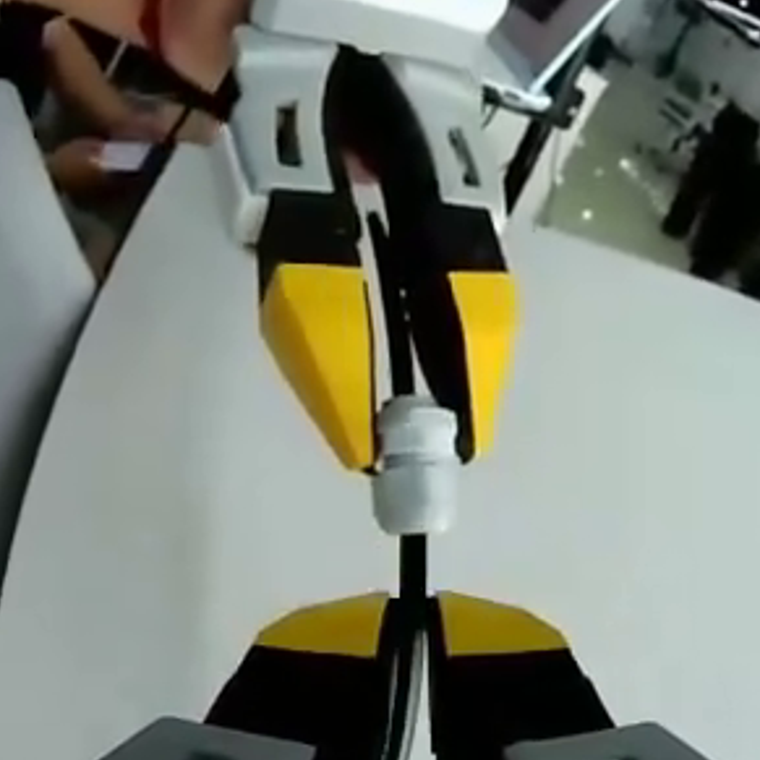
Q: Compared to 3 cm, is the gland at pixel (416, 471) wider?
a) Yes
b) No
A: b
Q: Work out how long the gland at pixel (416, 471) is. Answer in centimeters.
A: 3.1 cm.
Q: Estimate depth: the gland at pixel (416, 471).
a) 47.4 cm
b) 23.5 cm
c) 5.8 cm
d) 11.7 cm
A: d
